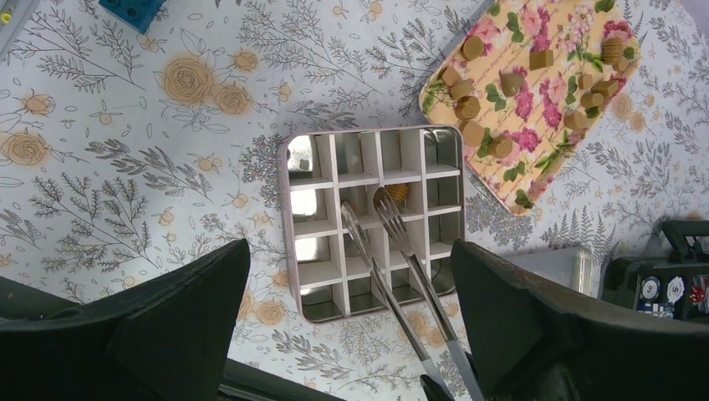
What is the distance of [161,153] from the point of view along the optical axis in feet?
1.08

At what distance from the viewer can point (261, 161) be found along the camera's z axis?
35.8cm

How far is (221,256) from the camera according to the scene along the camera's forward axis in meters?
0.12

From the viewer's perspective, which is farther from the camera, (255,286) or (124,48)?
(255,286)

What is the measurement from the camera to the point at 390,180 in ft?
1.14

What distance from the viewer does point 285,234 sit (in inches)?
14.32

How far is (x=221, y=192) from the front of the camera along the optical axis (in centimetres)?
35.0

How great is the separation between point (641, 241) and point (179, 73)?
2.217 feet

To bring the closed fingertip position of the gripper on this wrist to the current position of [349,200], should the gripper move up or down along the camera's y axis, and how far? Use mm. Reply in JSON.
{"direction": "up", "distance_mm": 23}

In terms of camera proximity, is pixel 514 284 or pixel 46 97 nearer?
pixel 514 284

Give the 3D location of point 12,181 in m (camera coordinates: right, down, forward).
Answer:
(-0.286, -0.019, 0.296)

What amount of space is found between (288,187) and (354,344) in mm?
214

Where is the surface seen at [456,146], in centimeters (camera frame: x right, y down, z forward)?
(10.5, -6.1, 37.8)

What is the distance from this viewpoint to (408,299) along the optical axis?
0.39 meters

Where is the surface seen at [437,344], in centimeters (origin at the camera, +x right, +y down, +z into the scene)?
(10.4, 17.9, 45.7)

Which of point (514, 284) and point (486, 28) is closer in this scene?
point (514, 284)

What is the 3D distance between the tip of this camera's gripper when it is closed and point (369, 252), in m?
0.23

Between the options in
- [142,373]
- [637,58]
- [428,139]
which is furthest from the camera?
[637,58]

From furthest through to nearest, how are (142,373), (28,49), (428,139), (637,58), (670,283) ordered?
1. (670,283)
2. (637,58)
3. (428,139)
4. (28,49)
5. (142,373)

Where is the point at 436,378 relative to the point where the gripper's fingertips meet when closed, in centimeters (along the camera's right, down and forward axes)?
(6.8, 12.2, 14.1)

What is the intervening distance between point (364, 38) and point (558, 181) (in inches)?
12.76

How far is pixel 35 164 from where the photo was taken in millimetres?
300

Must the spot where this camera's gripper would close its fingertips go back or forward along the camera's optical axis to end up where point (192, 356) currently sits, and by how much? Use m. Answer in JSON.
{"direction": "back", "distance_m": 0.051}

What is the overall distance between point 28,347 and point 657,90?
0.71m

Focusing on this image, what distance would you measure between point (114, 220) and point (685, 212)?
0.80 meters

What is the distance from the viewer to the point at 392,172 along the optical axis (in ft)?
1.20

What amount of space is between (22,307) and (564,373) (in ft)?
1.37
